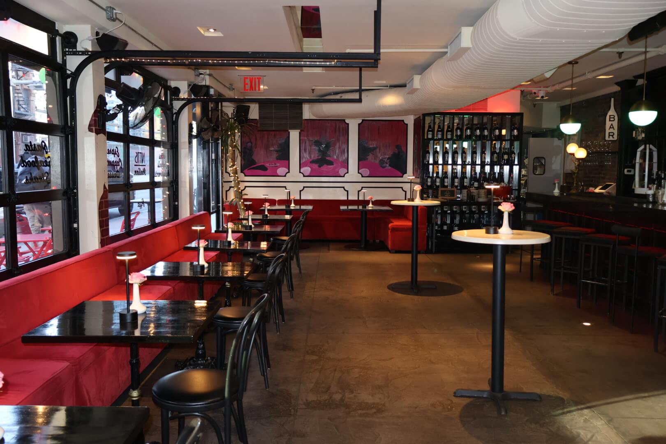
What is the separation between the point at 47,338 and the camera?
264 cm

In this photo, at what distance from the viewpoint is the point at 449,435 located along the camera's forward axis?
302 centimetres

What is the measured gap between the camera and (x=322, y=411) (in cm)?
331

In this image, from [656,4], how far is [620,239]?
334 cm

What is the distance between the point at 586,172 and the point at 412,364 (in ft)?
29.5

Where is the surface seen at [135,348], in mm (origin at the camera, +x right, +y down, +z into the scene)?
(-1126, 722, 3035)

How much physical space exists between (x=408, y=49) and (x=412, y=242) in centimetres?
238

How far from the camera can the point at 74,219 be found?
15.9ft

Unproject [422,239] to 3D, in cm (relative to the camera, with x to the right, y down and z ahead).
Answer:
(162, 32, 962)

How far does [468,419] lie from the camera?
127 inches

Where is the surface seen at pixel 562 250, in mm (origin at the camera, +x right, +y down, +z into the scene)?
(2942, 372, 6824)

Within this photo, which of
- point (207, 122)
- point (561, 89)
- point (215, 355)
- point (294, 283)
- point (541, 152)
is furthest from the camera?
point (541, 152)

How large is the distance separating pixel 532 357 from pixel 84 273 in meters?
3.59

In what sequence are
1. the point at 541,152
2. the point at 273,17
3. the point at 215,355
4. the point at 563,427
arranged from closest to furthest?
the point at 563,427 → the point at 215,355 → the point at 273,17 → the point at 541,152

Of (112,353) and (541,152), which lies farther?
(541,152)

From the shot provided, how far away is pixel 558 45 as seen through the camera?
418cm

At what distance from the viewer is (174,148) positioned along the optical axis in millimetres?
7863

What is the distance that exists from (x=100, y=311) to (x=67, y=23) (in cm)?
291

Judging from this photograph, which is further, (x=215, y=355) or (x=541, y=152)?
(x=541, y=152)

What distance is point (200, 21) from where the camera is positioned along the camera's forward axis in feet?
18.1

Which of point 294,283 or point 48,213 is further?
point 294,283

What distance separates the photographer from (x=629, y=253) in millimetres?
5141

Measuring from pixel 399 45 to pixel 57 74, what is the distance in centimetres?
386
